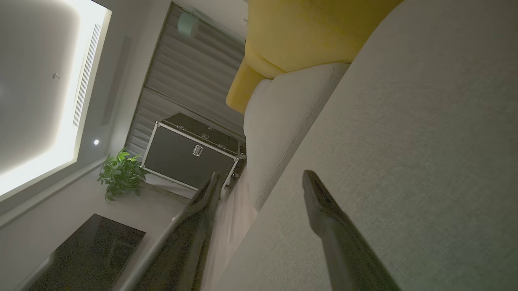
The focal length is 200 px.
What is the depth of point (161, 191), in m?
3.46
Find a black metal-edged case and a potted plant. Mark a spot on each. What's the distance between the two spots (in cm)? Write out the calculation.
Black metal-edged case: at (190, 158), depth ≈ 274.6 cm
Potted plant: at (119, 173), depth ≈ 305.0 cm
Offset in the image plane ≈ 122.8 cm
Depth offset = 305.0 - 274.6 = 30.4 cm
Total distance = sqrt(offset in the image plane^2 + depth offset^2) = sqrt(122.8^2 + 30.4^2) = 126.5 cm
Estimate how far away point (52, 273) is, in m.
1.81
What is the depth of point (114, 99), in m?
3.34
